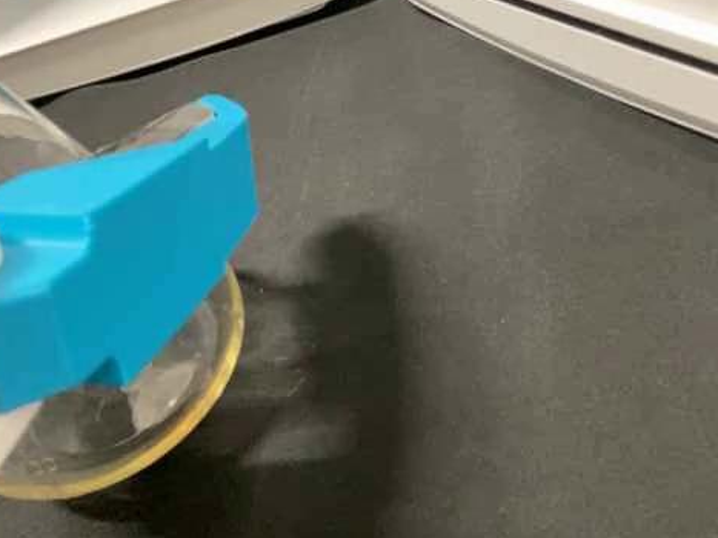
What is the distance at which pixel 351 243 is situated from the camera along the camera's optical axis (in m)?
0.222

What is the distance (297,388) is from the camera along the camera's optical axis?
0.190m

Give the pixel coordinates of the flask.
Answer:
[106,417]

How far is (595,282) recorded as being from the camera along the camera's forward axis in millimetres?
184

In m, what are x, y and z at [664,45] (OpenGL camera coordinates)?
(0.092, 0.067, -0.197)

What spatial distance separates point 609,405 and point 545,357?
0.020 m

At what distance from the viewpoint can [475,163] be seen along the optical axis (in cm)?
23.0

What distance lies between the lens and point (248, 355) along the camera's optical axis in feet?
0.667

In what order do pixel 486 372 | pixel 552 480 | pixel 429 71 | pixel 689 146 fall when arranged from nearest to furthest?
pixel 552 480, pixel 486 372, pixel 689 146, pixel 429 71

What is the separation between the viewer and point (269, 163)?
0.868ft

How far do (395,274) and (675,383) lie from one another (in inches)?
3.34

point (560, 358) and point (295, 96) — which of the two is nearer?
point (560, 358)

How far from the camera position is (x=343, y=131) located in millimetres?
265

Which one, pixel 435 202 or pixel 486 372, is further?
pixel 435 202

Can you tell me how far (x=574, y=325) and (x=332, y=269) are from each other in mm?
78

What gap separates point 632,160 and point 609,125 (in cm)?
2.0

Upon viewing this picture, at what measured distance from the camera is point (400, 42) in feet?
0.974

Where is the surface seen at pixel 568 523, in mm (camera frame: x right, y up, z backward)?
(45, -55, -146)
